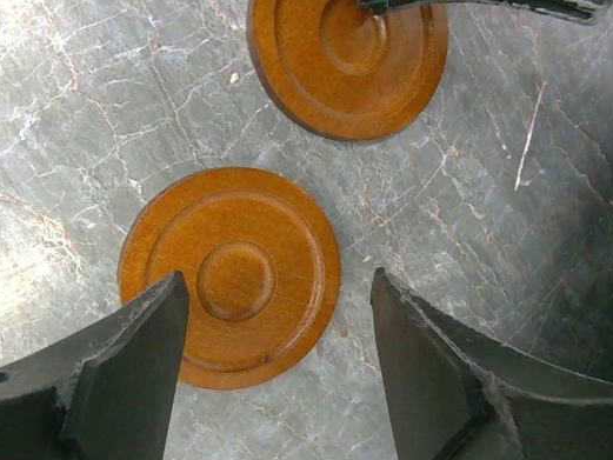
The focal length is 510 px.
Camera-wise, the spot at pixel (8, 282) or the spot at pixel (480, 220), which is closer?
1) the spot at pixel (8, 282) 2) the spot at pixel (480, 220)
1
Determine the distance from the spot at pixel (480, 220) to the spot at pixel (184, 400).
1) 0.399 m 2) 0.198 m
2
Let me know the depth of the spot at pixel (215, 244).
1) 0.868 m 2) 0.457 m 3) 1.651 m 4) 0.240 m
4
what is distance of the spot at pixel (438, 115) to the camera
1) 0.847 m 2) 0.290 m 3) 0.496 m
2
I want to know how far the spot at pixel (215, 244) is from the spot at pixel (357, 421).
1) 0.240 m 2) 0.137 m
2
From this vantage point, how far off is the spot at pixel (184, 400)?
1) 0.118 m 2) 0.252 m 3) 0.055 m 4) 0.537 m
2
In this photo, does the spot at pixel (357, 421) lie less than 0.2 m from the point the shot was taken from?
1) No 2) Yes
1
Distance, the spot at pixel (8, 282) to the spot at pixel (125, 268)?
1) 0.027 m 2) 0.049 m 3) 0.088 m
2
